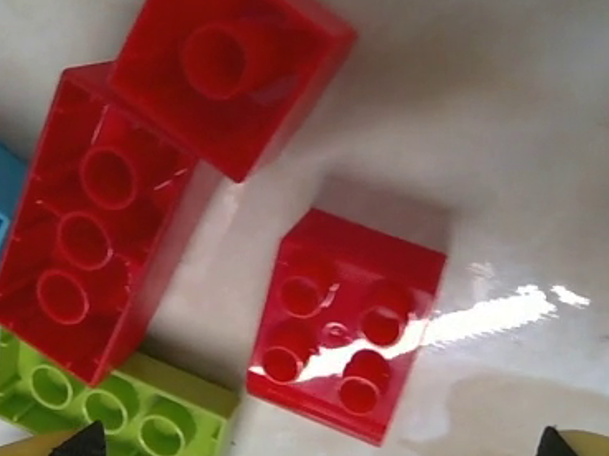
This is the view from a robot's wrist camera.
(1) Edge to edge, how wide is the square red brick @ (346,326) (meters)? Number only.
Solution: 0.031
(2) Camera distance of the square red brick @ (346,326) (meters)? Number only.
Solution: 0.126
(3) How far is the long red brick @ (98,243) from me, looking through this camera (meters)? Number only.
Solution: 0.137
